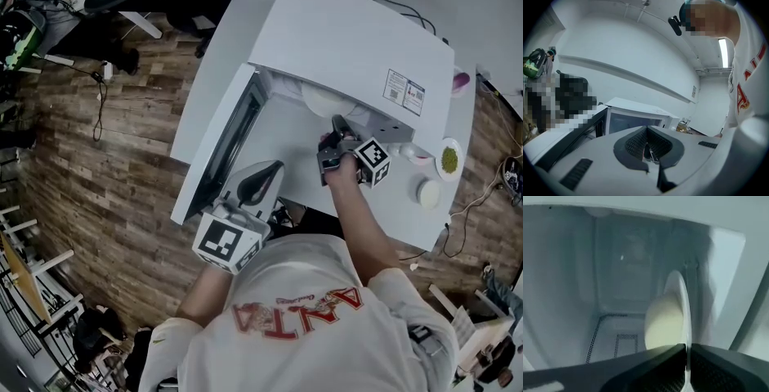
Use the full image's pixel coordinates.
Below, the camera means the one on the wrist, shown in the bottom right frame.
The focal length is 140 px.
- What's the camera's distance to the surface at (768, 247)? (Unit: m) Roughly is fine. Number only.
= 0.07
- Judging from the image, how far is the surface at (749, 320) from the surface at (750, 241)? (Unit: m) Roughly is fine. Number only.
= 0.09
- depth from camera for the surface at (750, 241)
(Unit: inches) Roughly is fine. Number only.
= 3
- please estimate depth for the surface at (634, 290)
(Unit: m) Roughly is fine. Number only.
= 0.41
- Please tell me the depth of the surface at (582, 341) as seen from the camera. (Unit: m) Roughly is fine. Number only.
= 0.31
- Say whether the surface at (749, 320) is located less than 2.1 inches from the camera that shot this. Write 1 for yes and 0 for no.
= 0
